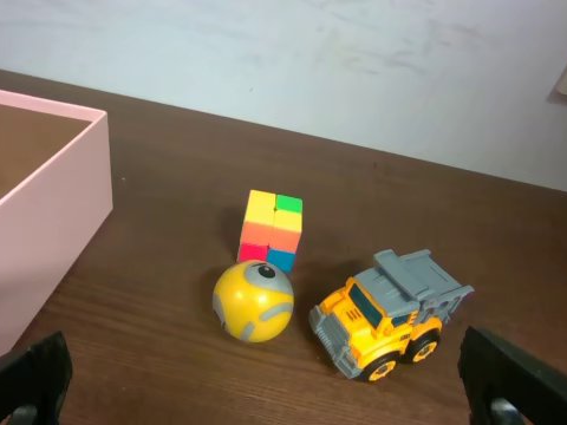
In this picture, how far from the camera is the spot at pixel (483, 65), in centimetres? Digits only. 56.3
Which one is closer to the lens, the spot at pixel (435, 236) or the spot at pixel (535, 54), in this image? spot at pixel (435, 236)
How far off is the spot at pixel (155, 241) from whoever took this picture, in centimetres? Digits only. 34.4
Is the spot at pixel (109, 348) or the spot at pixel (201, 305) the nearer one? spot at pixel (109, 348)
